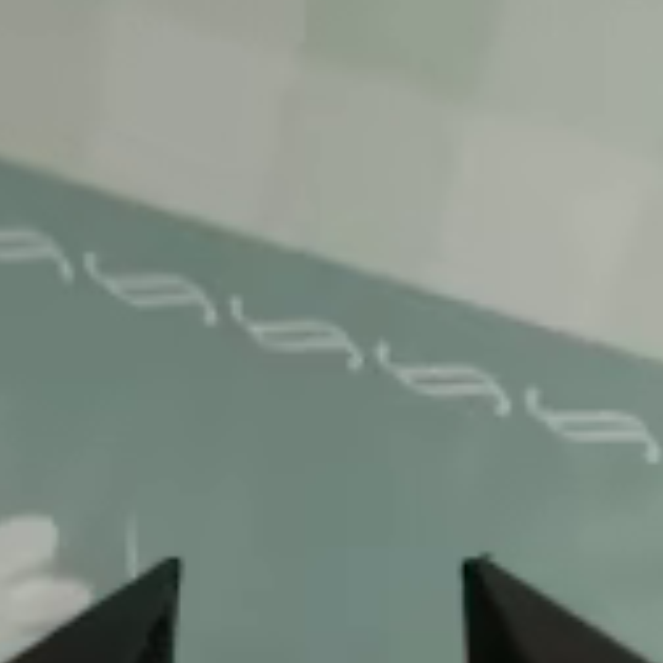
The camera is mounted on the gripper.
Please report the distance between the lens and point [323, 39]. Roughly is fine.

25 centimetres

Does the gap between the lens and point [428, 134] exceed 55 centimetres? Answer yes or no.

no

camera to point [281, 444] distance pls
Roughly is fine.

29 centimetres

